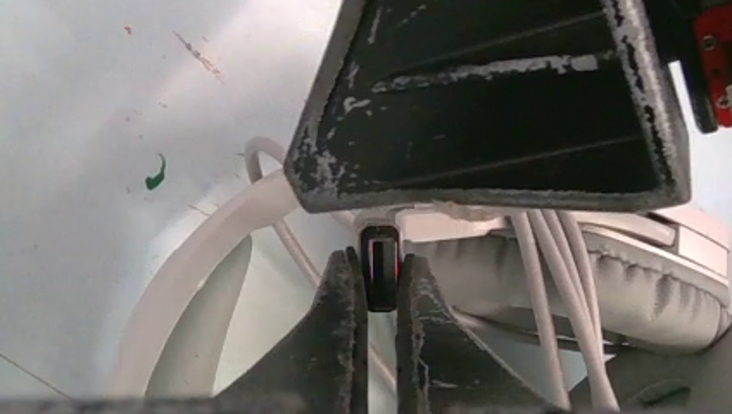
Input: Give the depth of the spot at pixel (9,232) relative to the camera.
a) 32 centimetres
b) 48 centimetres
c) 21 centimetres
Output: c) 21 centimetres
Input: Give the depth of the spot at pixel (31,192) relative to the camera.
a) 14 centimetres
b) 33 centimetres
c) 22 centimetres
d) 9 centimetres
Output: c) 22 centimetres
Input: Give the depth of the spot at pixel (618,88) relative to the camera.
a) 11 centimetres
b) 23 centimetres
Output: a) 11 centimetres
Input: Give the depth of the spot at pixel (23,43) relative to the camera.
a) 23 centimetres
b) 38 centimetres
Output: a) 23 centimetres
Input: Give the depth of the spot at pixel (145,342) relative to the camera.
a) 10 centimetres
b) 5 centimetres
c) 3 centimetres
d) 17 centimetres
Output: d) 17 centimetres
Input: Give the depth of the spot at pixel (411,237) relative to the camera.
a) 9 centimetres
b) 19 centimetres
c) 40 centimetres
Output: b) 19 centimetres
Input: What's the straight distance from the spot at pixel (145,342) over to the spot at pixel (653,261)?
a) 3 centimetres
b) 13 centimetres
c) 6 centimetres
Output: b) 13 centimetres
